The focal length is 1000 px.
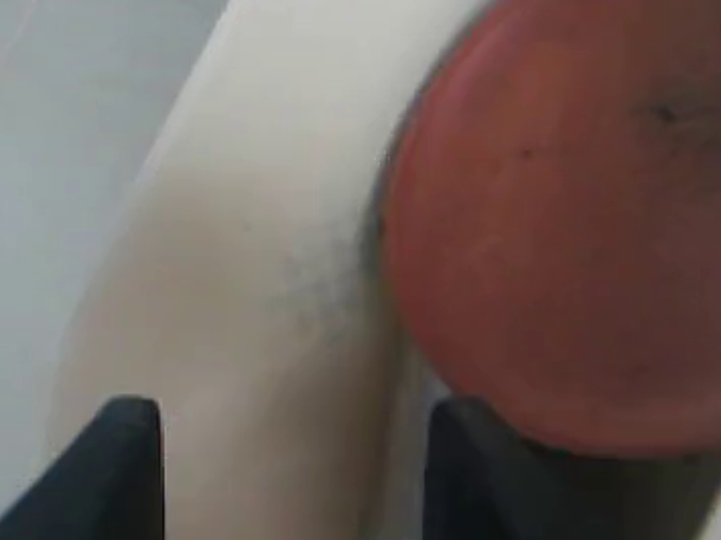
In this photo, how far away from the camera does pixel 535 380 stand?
246 mm

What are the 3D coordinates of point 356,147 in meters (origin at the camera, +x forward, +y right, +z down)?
(0.307, -0.001, -0.038)

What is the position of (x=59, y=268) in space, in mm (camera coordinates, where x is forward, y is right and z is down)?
(593, -181, 0)

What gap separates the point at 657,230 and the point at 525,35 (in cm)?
7.5

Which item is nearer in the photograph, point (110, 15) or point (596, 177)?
point (596, 177)

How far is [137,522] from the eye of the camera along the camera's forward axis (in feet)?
0.334

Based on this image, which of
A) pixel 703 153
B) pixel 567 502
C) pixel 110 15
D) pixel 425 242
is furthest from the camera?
pixel 110 15

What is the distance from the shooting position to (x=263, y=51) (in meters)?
0.281

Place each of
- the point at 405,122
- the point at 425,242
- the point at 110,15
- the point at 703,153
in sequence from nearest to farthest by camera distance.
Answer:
the point at 703,153, the point at 425,242, the point at 405,122, the point at 110,15

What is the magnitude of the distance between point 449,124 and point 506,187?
28 millimetres

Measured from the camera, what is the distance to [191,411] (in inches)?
11.39

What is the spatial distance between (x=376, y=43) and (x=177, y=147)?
0.231 ft

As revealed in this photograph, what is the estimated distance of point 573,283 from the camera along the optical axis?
0.826 ft

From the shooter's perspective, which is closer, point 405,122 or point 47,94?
point 405,122

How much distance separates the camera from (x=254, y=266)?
0.299 metres

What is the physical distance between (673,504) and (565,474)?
29 millimetres

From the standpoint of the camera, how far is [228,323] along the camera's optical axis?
0.298m

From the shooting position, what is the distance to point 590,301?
0.813 ft

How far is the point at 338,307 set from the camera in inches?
12.59

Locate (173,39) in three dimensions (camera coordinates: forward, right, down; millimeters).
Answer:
(601, -115, -142)

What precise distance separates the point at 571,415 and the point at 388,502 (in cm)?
11.4

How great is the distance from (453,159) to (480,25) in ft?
0.144

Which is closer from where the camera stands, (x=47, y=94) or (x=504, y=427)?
(x=504, y=427)
